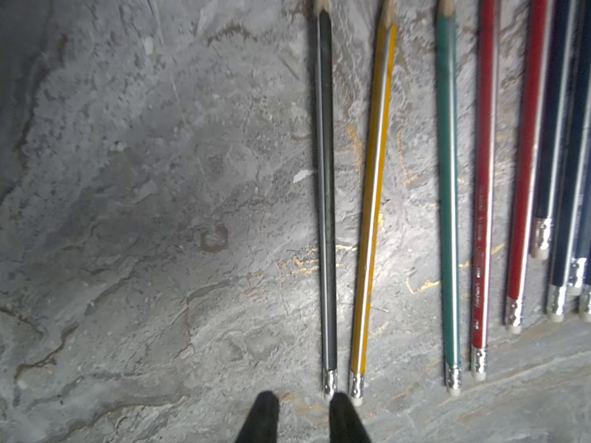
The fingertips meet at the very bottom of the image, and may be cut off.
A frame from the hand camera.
Relative to the gripper, the yellow pencil is on the right.
Projected onto the approach axis, the distance from the fingertips to the yellow pencil comes to 8.3cm.
In the eye-in-hand camera, the up/down gap between the gripper's aim and the yellow pencil is 10.2cm up.
